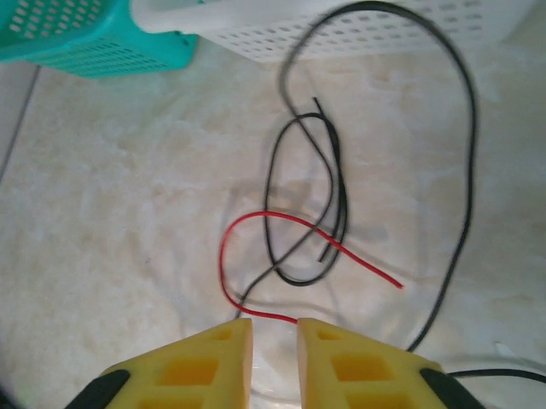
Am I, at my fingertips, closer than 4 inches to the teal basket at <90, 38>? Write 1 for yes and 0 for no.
0
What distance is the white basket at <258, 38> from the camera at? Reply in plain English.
By my estimate, the white basket at <258, 38> is 9.1 inches from the camera.
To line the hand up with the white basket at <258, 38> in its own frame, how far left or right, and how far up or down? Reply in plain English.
The alignment correction needed for the white basket at <258, 38> in the end effector's frame is 0.4 inches to the left and 3.1 inches up.
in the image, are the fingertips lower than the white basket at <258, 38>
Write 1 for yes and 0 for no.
1.
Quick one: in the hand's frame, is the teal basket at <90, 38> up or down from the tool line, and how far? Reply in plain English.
For the arm to point straight at the teal basket at <90, 38>, its up/down shift in the end effector's frame is 3.1 inches up.
